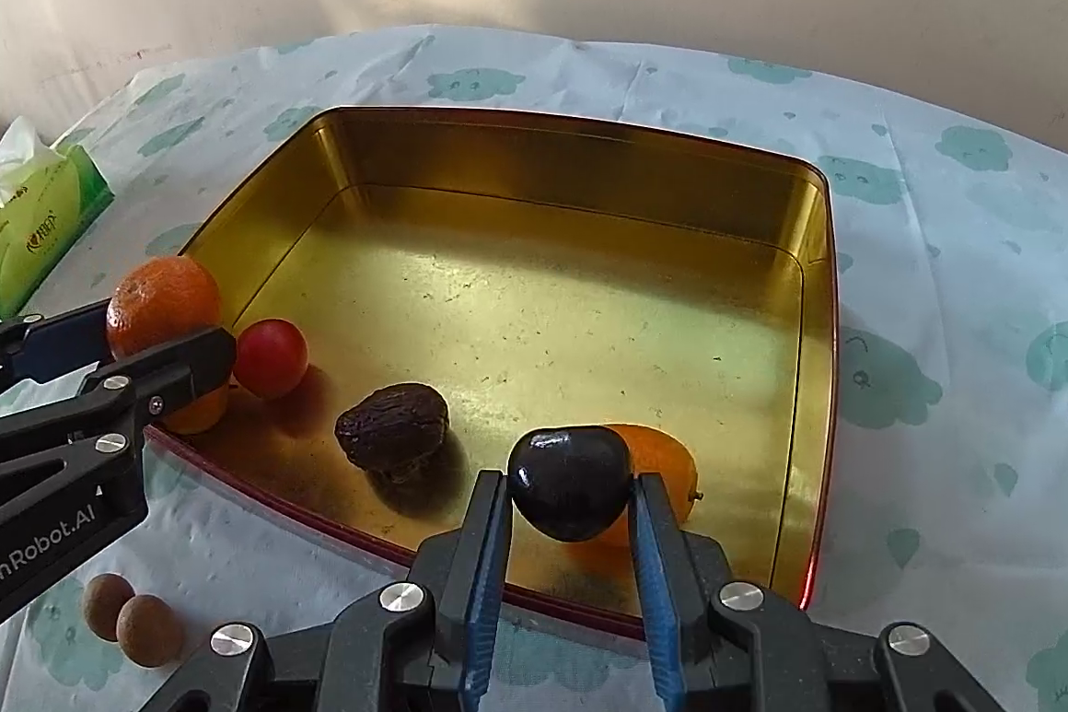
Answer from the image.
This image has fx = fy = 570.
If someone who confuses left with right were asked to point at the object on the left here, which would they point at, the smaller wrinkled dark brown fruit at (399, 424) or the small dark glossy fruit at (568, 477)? the small dark glossy fruit
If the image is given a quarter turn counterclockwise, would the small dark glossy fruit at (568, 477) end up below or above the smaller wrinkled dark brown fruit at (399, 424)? above
